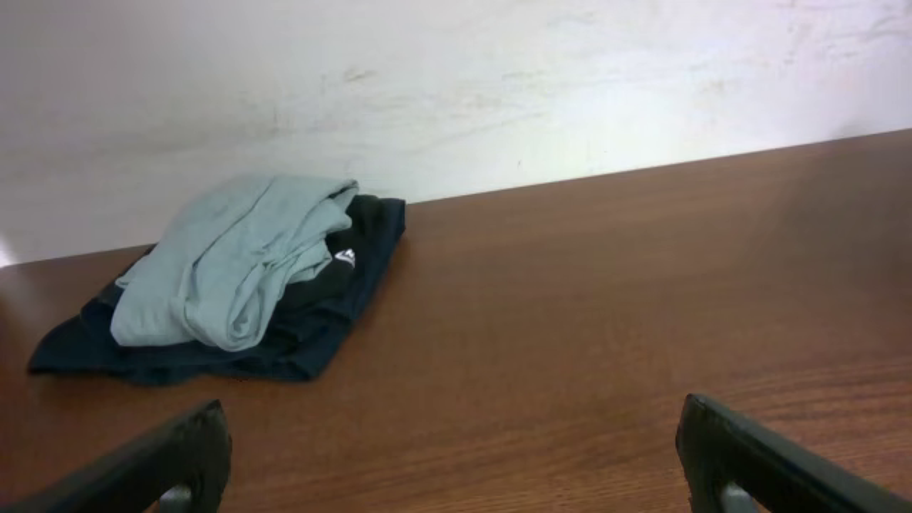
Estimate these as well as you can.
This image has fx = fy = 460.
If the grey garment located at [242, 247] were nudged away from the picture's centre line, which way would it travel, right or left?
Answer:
Left.
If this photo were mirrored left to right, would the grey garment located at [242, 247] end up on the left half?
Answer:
No.
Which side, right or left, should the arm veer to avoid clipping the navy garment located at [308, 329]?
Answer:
Right.
